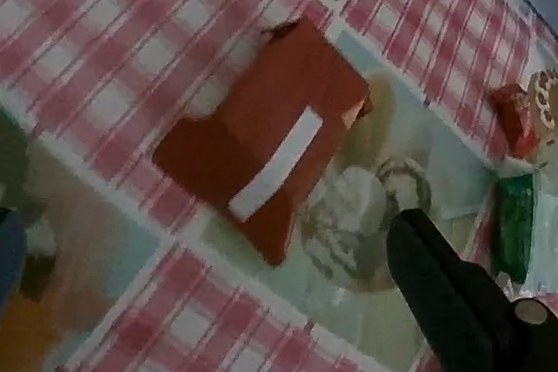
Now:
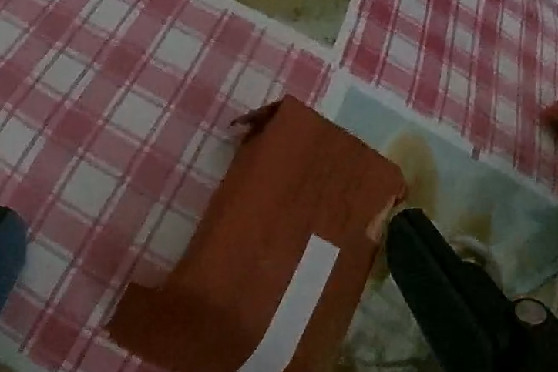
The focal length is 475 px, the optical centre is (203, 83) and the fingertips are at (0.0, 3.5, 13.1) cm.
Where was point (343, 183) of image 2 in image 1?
[331, 82]
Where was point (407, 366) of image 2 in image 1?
[353, 238]
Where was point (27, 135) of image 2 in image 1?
[115, 11]
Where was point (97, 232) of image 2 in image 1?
[156, 85]
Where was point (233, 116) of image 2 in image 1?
[261, 28]
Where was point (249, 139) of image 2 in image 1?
[271, 43]
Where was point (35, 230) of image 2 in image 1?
[112, 76]
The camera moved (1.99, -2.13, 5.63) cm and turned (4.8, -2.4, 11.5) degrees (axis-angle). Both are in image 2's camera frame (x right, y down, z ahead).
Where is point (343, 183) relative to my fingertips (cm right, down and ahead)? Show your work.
Same point in image 1: (331, 82)
Lens distortion: small
Corrected for the turn = (331, 82) rotated by (-4.8, 2.4, -11.5) degrees = (354, 94)
Disparity in y = 94 - 183 = -89 px
Pixels from centre = 94 - 83 = 11 px
Depth = (focal length * move down - pixels from centre * move ahead) / disparity = (475 * (-2.13) - 11 * 5.63) / (-89) = (-1011.75 - 61.93) / (-89) = -1073.68 / (-89) = 12.1 cm
Right of the camera ~ 3.7 cm
Down from the camera ~ 2.7 cm
From the fingertips = (right, down, depth) - fingertips = (3.7, 2.7, 12.1) - (0.0, 3.5, 13.1) = (3.7, -0.8, -1.0) cm
Between the fingers? maybe
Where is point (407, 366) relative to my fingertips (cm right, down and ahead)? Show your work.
Same point in image 1: (353, 238)
Lens distortion: too large to triangulate
Depth by eye ~ 11.2 cm
Right of the camera ~ 6.0 cm
Down from the camera ~ 8.4 cm
From the fingertips = (right, down, depth) - fingertips = (6.0, 8.4, 11.2) - (0.0, 3.5, 13.1) = (6.0, 4.9, -1.9) cm
Between the fingers? no
